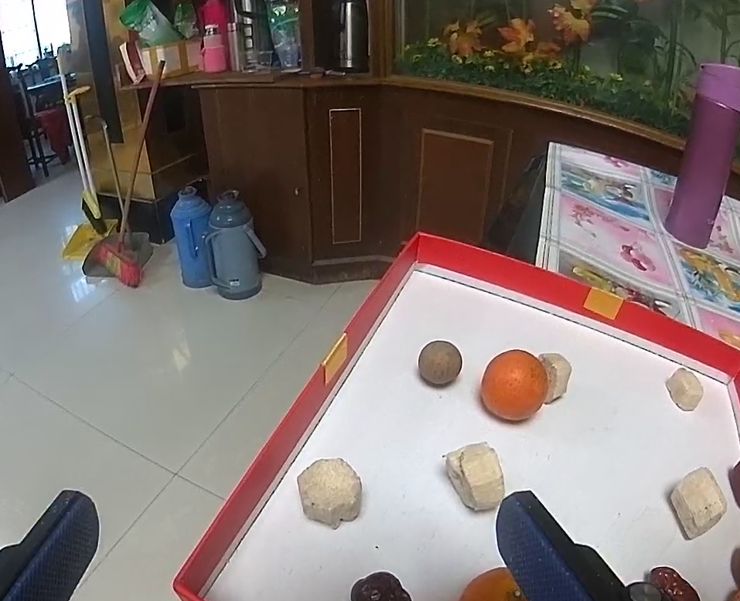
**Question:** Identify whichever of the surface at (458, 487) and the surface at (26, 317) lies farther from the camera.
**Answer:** It's the surface at (26, 317).

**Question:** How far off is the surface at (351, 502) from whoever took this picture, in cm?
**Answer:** The depth is 16.5cm.

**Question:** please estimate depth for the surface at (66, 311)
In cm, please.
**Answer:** Estimated at 157.7cm.

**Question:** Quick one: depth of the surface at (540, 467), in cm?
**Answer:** It's 20.4cm away.

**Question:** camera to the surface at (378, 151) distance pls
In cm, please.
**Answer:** Close to 153.4cm.

